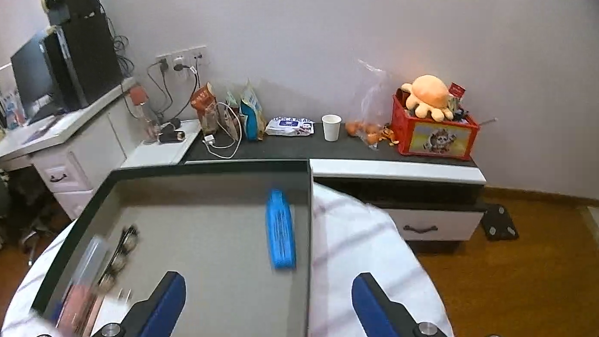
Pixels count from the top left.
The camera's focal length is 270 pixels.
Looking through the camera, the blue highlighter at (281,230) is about 27.8 centimeters away.
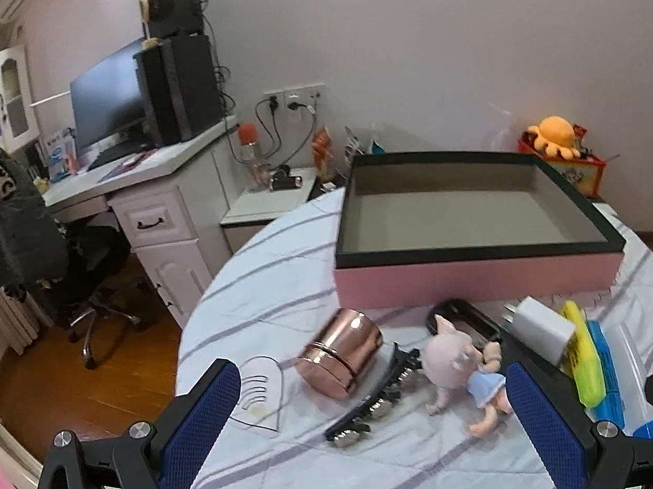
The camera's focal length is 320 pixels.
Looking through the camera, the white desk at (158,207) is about 78.4 centimeters away.
